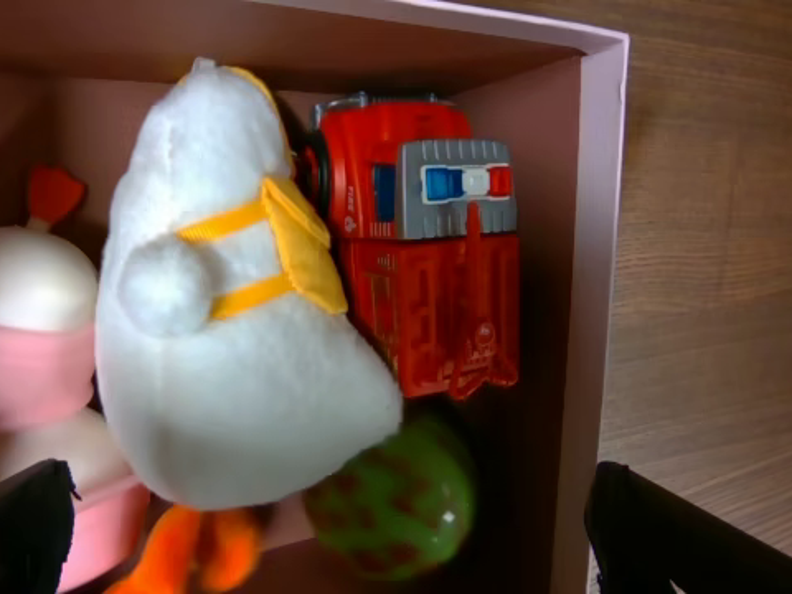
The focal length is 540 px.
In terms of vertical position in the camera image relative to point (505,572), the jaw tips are further up.
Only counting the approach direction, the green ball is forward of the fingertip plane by 0.056 metres.
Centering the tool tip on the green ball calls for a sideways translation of 0.020 metres to the right.
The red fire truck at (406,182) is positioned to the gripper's right.
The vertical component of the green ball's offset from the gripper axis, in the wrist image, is 0.067 metres down.
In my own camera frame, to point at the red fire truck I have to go up.
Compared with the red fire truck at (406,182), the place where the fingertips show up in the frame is lower.
